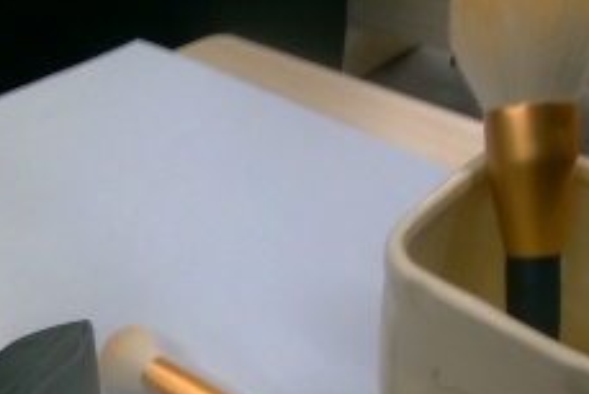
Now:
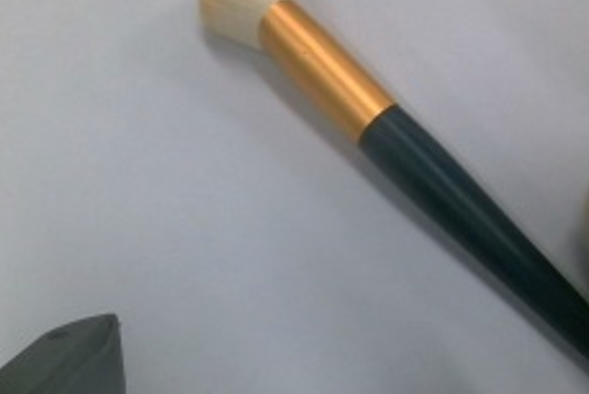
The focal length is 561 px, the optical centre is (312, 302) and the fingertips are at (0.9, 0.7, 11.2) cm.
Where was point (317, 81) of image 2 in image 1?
out of view
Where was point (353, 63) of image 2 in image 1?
[207, 386]
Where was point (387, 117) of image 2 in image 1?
out of view
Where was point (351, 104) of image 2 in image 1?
out of view
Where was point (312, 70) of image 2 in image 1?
out of view
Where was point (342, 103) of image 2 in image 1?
out of view
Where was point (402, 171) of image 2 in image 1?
out of view
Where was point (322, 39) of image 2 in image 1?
[185, 377]
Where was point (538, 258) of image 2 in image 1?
out of view
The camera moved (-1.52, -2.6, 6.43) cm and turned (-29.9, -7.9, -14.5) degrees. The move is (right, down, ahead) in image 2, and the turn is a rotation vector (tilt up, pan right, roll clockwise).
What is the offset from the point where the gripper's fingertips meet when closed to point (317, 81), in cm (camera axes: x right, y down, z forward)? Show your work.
In image 1: out of view, so can't triangulate
Estimated depth ≈ 16.0 cm
Right of the camera = (x − centre x) × depth / focal length = (317 − 312) × 16.0 / 561 = 0.1 cm
Down from the camera = (y − centre y) × depth / focal length = (81 − 302) × 16.0 / 561 = -6.3 cm
Offset = (right, down, depth) − fingertips = (0.1, -6.3, 16.0) − (0.9, 0.7, 11.2) = (-0.8, -7.0, 4.8) cm
Between the fingers? no
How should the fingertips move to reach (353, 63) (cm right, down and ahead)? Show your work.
In image 1: (207, 386)
Lens distortion: small
With the camera's turn undone = (207, 386) rotated by (29.9, 7.9, 14.5) degrees = (302, 65)
Shift in x = 302 − 353 = -51 px
Pixels from centre = 302 − 312 = -10 px
Depth = (focal length × move right − pixels from centre × move ahead) / shift = (561 × (-1.52) − (-10) × 6.43) / (-51) = (-852.72 − (-64.3)) / (-51) = -788.42 / (-51) = 15.5 cm
Right of the camera = (x − centre x) × depth / focal length = (353 − 312) × 15.5 / 561 = 1.1 cm
Down from the camera = (y − centre y) × depth / focal length = (63 − 302) × 15.5 / 561 = -6.6 cm
Offset = (right, down, depth) − fingertips = (1.1, -6.6, 15.5) − (0.9, 0.7, 11.2) = (0.2, -7.3, 4.3) cm
Between the fingers? no
